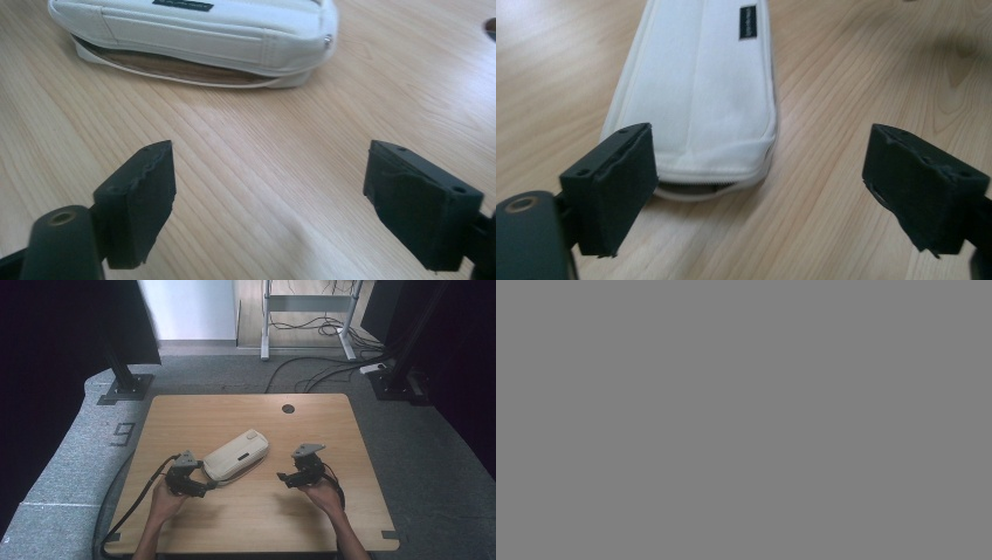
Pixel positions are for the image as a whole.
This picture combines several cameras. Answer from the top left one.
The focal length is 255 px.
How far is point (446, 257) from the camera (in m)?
0.07
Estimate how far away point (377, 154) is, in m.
0.09
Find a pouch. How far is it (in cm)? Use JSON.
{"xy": [199, 35], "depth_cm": 17.6}
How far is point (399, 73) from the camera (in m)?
0.22
